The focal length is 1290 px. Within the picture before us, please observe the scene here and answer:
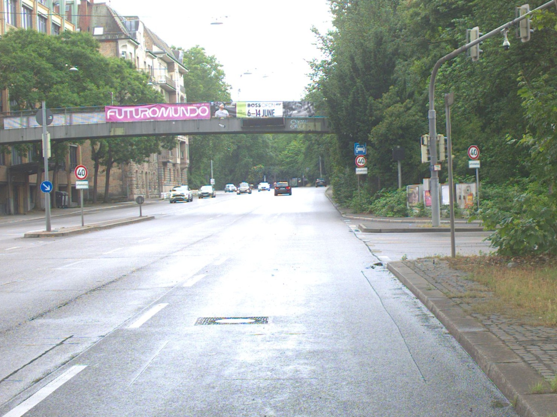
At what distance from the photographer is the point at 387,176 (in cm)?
6200

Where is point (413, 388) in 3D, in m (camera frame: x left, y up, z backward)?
(-1.02, -1.35, -9.75)

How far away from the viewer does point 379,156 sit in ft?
207

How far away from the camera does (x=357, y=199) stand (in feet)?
231

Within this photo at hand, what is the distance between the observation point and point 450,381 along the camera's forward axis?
10.0 m

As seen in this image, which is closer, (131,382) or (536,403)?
(536,403)

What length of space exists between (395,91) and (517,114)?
6116mm

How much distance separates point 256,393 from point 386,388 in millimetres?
1012

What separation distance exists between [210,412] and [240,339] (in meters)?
4.35

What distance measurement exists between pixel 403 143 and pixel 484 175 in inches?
346

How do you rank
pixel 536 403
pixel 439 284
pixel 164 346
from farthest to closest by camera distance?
pixel 439 284 → pixel 164 346 → pixel 536 403

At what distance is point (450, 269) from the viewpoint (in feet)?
69.2

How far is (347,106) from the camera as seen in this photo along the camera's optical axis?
64.2 meters

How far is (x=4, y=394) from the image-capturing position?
379 inches

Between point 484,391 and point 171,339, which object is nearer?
point 484,391

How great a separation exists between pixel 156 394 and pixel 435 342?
12.2 ft

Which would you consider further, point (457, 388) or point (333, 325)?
point (333, 325)

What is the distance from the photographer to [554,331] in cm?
1210

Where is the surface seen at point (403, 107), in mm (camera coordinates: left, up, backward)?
(-5870, 4724, -60392)

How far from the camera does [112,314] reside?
1607cm

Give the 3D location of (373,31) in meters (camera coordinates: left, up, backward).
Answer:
(-5.31, 9.85, -71.92)

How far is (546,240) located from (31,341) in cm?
1022

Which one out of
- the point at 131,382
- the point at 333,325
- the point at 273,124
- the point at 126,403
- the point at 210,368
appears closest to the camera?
the point at 126,403
